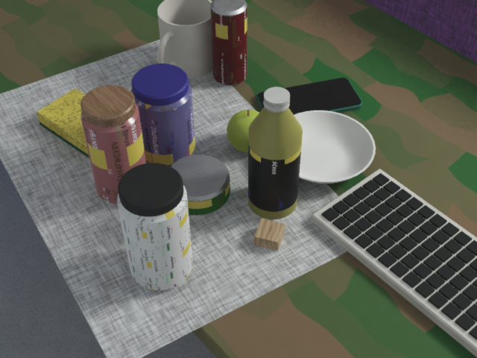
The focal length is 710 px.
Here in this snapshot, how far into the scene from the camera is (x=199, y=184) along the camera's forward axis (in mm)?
911

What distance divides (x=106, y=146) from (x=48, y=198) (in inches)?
5.72

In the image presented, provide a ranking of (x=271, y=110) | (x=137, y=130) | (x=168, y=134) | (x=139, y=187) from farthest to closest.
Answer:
(x=168, y=134)
(x=137, y=130)
(x=271, y=110)
(x=139, y=187)

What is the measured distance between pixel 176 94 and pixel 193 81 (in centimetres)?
21.9

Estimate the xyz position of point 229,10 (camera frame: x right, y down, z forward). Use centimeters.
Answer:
(-1.3, -24.2, 101.5)

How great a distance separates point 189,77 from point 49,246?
1.227 ft

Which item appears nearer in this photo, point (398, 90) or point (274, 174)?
point (274, 174)

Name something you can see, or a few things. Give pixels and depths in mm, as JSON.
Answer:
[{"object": "can", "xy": [203, 183], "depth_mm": 913}, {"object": "block", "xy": [269, 234], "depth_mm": 875}]

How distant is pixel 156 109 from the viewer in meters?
0.908

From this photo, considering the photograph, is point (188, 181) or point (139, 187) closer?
point (139, 187)

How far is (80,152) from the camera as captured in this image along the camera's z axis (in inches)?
39.56

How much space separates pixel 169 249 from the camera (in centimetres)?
78.4

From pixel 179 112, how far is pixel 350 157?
248 millimetres

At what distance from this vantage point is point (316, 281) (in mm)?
846

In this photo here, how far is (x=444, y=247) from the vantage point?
2.829ft

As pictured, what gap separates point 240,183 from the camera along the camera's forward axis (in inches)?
37.83

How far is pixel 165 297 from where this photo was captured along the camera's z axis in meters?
0.832

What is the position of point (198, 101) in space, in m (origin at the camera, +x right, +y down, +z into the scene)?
(-0.061, -0.118, 1.082)
